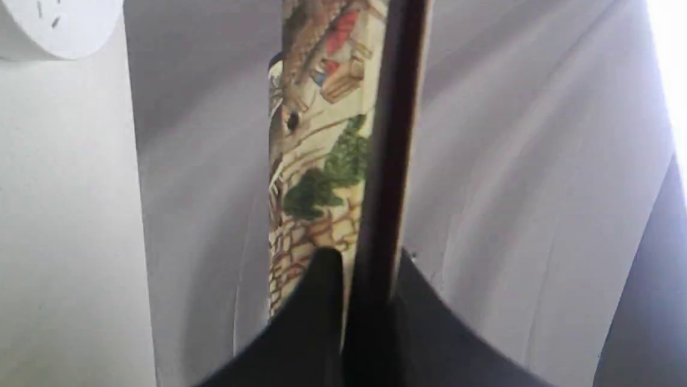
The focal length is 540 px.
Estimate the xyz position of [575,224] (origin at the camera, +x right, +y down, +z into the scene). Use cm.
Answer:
(58.7, 7.7, 137.2)

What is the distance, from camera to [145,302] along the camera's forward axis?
47.2 centimetres

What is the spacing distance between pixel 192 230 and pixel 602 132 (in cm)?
100.0

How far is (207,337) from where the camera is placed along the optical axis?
4.625ft

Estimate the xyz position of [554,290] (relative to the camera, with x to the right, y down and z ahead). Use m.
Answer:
(0.554, 0.253, 1.439)

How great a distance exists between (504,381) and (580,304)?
5.154 feet

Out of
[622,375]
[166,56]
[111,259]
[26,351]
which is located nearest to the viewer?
[26,351]

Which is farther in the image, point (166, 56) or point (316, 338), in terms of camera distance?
point (166, 56)

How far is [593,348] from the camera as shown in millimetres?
1564

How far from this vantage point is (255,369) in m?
0.071

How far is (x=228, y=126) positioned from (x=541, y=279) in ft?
2.894

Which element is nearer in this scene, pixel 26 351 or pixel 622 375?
pixel 26 351

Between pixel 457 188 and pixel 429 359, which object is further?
pixel 457 188

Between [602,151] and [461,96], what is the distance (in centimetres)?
39.4

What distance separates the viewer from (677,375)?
5.441 feet

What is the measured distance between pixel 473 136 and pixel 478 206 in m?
0.175

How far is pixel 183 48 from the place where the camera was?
1.087 metres

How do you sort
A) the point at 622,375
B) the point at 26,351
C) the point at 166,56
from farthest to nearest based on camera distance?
the point at 622,375, the point at 166,56, the point at 26,351

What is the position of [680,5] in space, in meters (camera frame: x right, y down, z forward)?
(0.160, -0.090, 0.252)

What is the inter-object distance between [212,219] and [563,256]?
88.9cm

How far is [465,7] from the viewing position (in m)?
1.128

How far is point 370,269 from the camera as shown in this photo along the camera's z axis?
101 millimetres

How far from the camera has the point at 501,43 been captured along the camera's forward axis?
1.175 m
